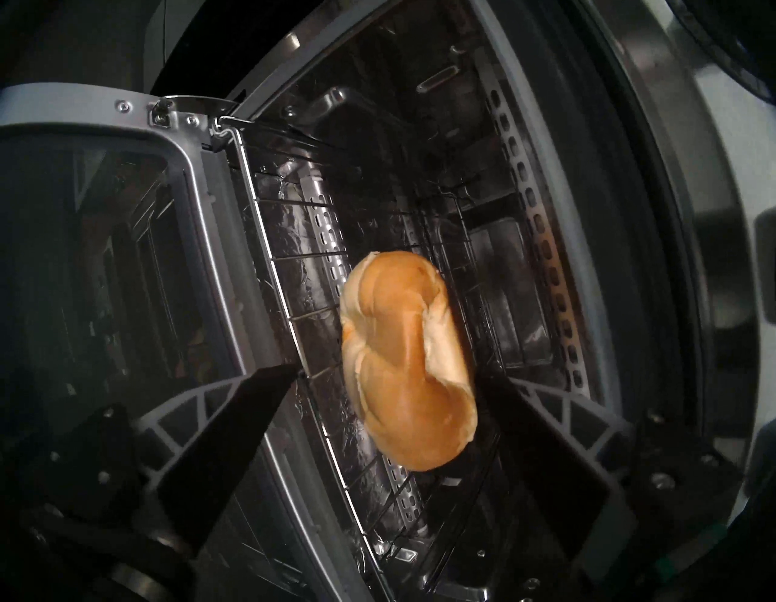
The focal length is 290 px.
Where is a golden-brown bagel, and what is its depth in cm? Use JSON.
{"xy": [408, 381], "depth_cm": 10.8}
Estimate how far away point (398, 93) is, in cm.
16.0
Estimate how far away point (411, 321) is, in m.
0.111
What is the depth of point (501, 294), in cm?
39.5
